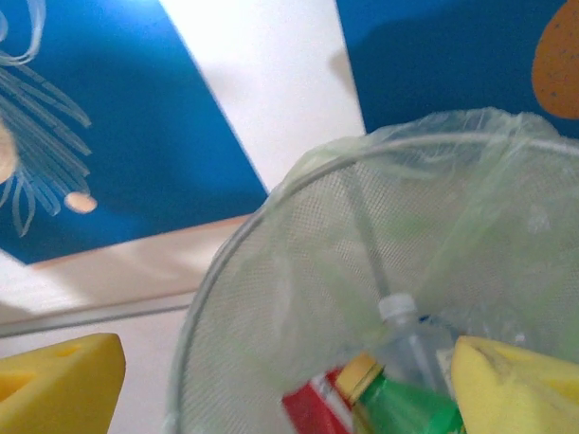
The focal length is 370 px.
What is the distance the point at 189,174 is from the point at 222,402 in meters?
0.274

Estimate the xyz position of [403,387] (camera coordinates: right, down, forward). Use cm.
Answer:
(7.0, 10.5, 22.9)

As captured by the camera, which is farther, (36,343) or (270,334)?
(36,343)

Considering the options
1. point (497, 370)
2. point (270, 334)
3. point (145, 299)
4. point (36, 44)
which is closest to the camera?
point (497, 370)

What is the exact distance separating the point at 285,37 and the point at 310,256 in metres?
0.176

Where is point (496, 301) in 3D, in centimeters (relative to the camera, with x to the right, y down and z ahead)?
(17.0, 7.0, 30.7)

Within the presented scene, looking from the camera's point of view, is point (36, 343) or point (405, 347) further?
point (36, 343)

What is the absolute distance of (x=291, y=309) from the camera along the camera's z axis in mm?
272

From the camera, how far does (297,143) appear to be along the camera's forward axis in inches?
15.03

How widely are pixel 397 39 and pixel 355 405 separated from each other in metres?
0.274

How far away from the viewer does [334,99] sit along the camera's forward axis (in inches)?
13.49

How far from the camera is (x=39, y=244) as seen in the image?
1.700ft

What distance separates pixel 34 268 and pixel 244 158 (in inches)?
16.23

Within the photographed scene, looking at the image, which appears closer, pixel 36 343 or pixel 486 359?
pixel 486 359

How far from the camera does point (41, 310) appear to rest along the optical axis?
0.673 m

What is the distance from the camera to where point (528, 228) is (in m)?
0.247

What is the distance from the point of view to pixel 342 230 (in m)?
0.279

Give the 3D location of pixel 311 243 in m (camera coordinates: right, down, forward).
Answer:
(0.016, 0.019, 0.271)

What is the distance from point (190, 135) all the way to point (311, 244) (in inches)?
7.28

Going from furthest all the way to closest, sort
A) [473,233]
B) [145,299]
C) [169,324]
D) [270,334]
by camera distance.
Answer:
[145,299], [169,324], [473,233], [270,334]

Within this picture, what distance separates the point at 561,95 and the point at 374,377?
300 millimetres

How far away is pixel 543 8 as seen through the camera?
0.281 meters

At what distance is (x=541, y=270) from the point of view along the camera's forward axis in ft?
0.845
